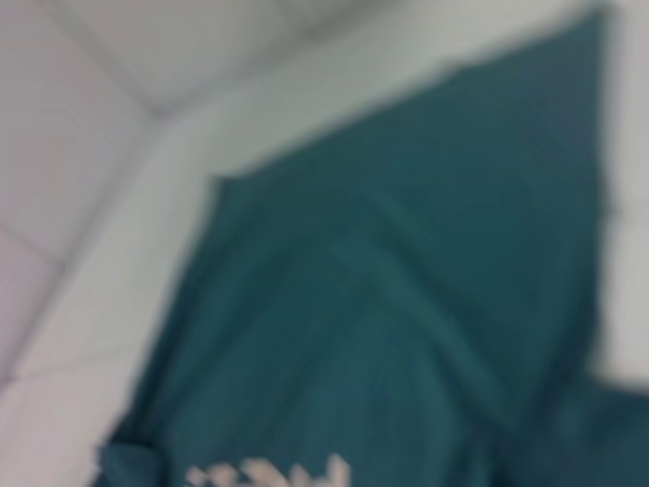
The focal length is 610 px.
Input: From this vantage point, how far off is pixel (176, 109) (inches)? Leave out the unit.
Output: 53.1
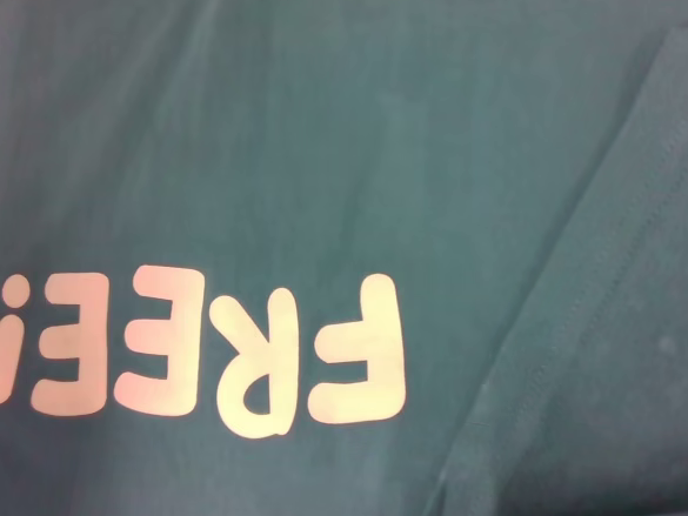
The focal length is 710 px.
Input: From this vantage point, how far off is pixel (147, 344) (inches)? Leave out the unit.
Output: 10.7
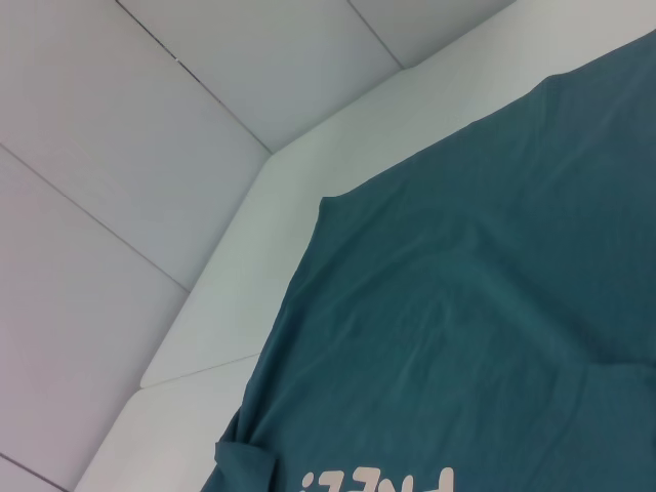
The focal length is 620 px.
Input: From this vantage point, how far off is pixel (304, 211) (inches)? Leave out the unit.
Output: 41.6
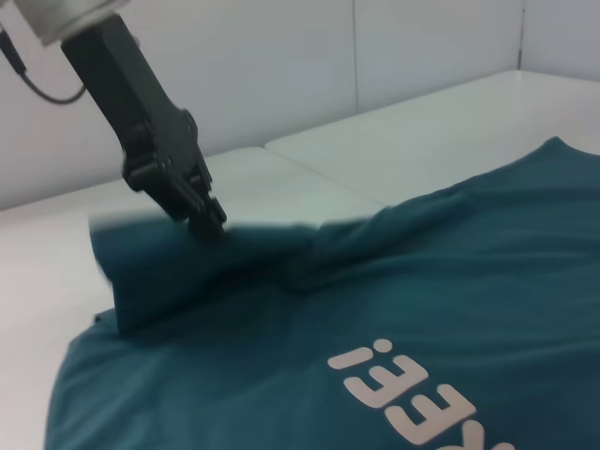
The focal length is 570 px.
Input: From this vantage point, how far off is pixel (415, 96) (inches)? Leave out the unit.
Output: 46.8
